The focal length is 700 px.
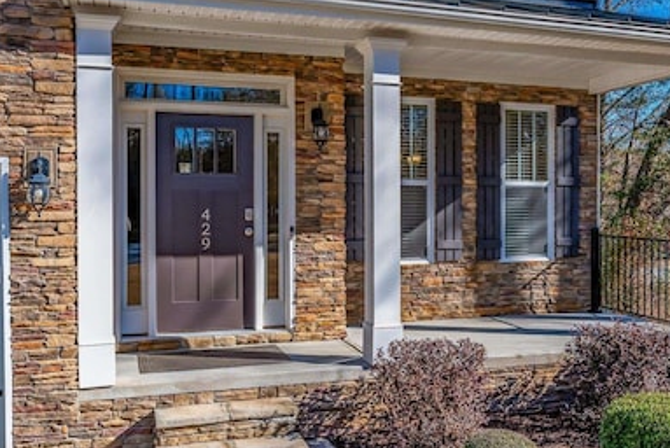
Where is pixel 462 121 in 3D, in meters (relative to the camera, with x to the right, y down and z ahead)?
(1.44, -1.15, 7.72)

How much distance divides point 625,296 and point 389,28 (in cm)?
451

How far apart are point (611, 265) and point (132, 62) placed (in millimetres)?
5724

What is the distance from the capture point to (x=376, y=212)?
18.6 ft

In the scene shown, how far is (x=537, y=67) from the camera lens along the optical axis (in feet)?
23.3

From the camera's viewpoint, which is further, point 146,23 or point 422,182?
point 422,182

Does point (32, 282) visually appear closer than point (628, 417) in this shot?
No

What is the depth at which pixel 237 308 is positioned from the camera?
6.80m

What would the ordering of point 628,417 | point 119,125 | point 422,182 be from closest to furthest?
point 628,417, point 119,125, point 422,182

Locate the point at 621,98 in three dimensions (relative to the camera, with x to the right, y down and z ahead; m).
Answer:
(6.33, -2.76, 14.82)

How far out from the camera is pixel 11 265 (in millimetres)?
5001

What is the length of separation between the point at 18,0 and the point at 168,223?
230cm

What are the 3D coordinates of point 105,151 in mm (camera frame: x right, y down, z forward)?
(-1599, -513, 5079)

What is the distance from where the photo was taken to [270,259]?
6.88 m

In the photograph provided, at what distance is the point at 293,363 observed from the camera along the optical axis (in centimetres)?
576

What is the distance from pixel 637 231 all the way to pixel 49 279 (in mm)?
7626

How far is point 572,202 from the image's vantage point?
8.08m

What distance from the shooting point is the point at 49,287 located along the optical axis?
5.06m

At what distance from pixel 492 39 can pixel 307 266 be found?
2.74 m

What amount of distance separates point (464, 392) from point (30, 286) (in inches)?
123

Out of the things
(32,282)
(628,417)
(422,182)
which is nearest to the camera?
(628,417)

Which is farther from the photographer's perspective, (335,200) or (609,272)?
(609,272)

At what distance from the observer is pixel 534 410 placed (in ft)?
19.5
